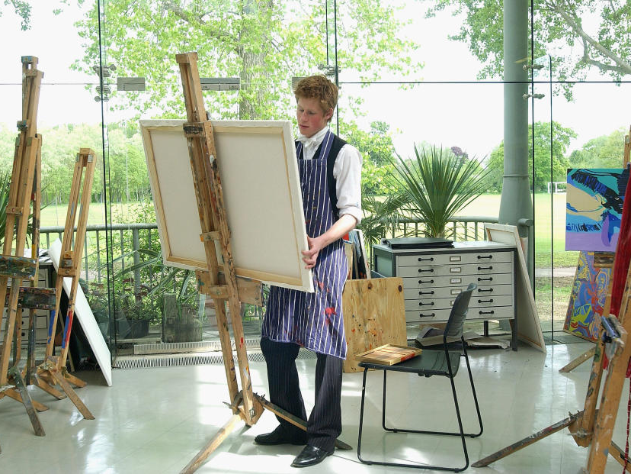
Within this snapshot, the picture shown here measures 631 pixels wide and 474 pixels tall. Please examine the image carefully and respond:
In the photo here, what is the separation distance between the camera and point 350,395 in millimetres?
3887

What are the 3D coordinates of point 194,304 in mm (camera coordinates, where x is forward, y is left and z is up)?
(4913, 863, -479)

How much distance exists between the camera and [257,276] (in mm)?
2697

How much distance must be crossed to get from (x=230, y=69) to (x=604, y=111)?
2.79m

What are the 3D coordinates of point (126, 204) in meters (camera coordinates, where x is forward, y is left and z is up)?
(4.76, 1.31, 0.23)

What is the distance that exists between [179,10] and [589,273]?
3.41m

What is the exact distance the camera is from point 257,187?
2578 millimetres

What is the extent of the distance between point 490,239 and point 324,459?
273 centimetres

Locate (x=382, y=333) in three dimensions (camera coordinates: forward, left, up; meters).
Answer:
(4.32, -0.42, -0.60)

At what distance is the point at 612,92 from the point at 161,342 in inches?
150

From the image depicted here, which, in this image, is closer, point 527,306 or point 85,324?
point 85,324

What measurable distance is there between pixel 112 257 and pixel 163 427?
170cm

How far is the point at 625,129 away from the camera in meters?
5.17

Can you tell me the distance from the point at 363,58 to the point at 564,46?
1526 mm

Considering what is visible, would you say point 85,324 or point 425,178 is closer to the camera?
point 85,324

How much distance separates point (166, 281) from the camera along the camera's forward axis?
4.86 m

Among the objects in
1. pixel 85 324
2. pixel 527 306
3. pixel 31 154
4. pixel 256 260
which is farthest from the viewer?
pixel 527 306

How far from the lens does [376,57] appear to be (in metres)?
5.04

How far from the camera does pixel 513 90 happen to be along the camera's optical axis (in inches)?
201

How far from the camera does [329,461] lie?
2.91 m

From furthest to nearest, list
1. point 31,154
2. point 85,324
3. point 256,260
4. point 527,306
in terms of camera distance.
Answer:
point 527,306, point 85,324, point 31,154, point 256,260

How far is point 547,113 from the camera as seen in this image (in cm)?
508
